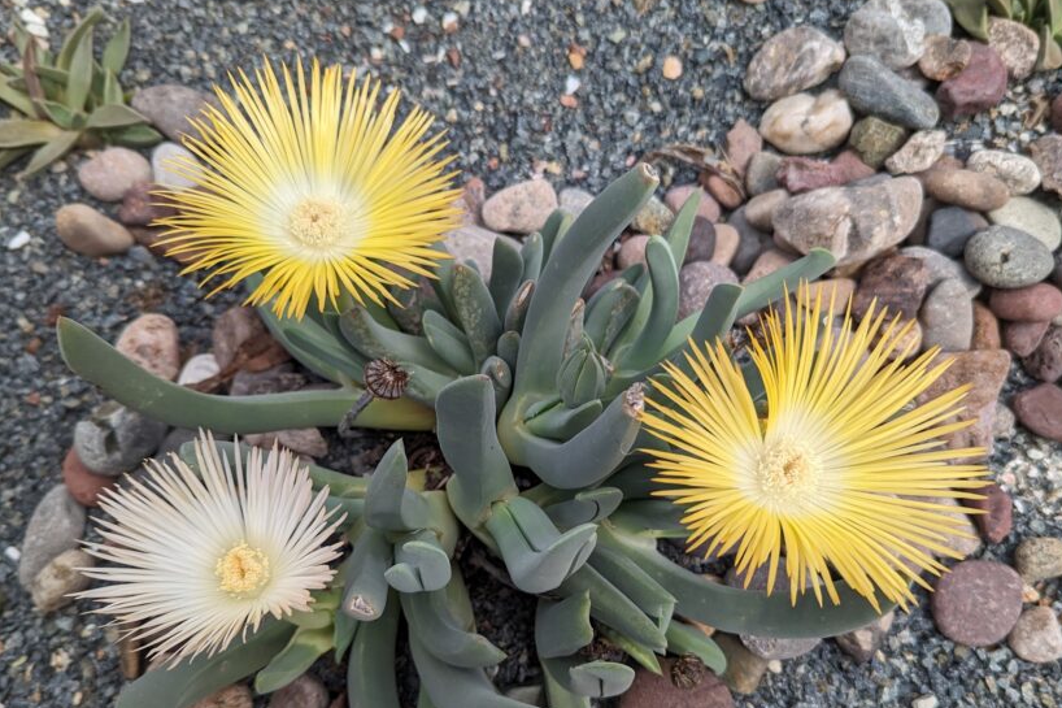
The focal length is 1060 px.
Quick check: width of the round flat stone at <976, 602>? Answer: ~2.0 centimeters.
Which of the two, the succulent plant at <496, 496> or the pebble at <851, 220>, is further from the camera? Answer: The pebble.
width of the gray rock at <49, 531>? Answer: ~1.3 centimeters.
How far from the camera would you say the round flat stone at <976, 602> is? Answer: ~24.8 centimeters.
Looking at the yellow daisy-like flower at <815, 455>, how wide is it? Answer: ~5.8 centimeters.
